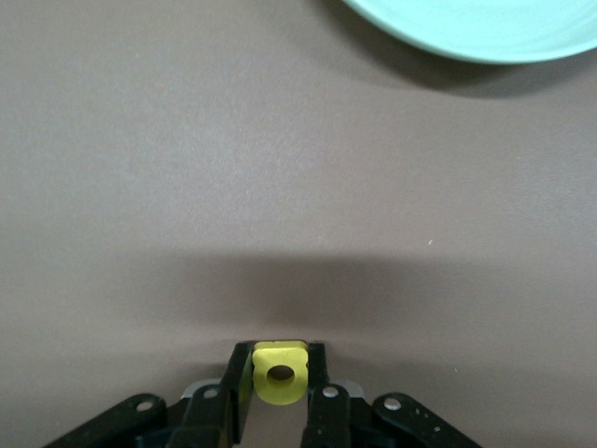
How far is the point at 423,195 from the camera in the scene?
0.163 metres

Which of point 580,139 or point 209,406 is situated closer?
point 209,406

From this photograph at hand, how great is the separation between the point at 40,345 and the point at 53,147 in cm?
8.5

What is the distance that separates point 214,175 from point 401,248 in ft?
0.293

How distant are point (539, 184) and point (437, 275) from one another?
0.210 ft

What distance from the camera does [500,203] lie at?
0.543 ft

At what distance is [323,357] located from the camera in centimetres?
14.7

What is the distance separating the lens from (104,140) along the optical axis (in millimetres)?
153

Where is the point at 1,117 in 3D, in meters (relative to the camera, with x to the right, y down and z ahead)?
(-0.126, -0.046, 0.150)

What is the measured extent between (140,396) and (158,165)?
91 millimetres

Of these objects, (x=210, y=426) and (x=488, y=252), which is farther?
(x=488, y=252)

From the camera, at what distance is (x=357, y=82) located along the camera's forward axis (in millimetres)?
159

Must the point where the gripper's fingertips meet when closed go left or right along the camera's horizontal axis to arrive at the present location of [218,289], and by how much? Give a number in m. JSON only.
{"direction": "left", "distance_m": 0.026}

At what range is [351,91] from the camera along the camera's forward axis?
0.159 metres

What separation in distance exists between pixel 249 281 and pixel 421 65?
0.123m

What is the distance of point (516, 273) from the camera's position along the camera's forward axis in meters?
0.167

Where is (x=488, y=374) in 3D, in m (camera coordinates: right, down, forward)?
(0.088, 0.069, 0.168)

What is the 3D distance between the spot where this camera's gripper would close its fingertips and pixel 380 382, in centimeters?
4.7

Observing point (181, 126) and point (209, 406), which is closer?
point (209, 406)

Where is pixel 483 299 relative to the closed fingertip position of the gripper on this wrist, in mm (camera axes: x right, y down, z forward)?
(95, -29, 2)

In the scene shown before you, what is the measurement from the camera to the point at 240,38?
6.13 inches

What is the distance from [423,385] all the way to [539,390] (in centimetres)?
5.7

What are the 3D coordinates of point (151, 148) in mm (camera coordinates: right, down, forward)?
(-64, -34, 155)

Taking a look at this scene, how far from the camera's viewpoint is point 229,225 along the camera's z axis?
0.158 m

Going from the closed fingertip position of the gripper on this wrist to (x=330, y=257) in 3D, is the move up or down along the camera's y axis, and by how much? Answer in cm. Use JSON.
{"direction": "up", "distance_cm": 4.9}
